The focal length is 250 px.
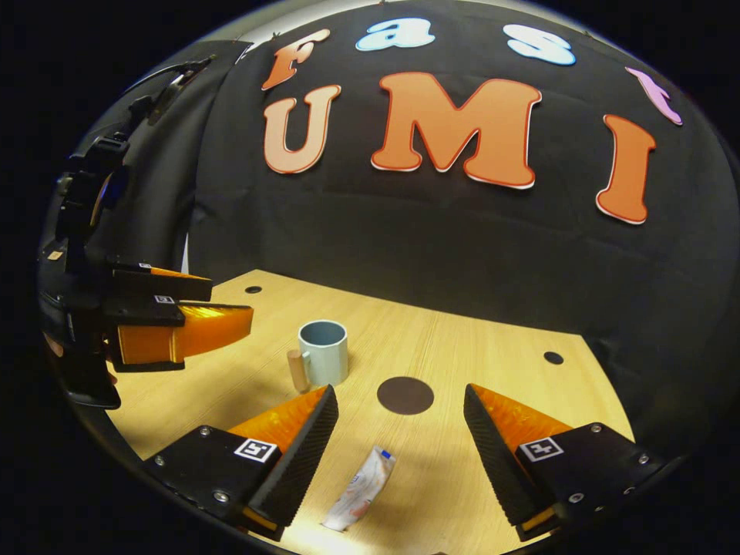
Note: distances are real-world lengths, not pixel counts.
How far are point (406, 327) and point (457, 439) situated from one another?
0.319 metres

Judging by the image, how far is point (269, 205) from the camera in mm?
725

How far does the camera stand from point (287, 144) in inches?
23.40

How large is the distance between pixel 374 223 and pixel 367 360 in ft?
1.175

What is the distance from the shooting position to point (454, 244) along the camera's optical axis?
52.5 cm

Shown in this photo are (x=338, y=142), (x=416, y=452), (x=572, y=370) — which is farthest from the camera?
(x=338, y=142)

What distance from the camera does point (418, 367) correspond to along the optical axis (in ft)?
1.341

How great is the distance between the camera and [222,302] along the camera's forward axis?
2.058 ft

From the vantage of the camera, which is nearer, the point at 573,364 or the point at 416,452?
the point at 416,452

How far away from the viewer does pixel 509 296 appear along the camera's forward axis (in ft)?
1.688

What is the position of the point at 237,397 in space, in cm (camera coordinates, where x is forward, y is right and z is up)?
(31.1, -22.3, -21.3)

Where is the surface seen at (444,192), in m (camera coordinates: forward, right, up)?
(0.478, 0.152, 0.206)

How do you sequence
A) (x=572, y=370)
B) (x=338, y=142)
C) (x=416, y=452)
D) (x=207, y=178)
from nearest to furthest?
(x=416, y=452) → (x=572, y=370) → (x=338, y=142) → (x=207, y=178)

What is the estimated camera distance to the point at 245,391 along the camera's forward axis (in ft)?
1.073

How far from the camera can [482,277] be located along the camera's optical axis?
0.526 metres

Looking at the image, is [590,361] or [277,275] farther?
[277,275]

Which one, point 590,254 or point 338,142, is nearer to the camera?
point 590,254

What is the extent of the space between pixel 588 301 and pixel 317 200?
754mm

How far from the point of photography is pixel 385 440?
0.845ft

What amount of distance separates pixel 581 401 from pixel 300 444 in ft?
1.543

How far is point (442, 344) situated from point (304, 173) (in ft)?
1.984

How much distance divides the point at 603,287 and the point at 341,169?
712mm

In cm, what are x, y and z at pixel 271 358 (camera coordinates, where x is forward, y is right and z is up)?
(41.9, -19.0, -17.0)
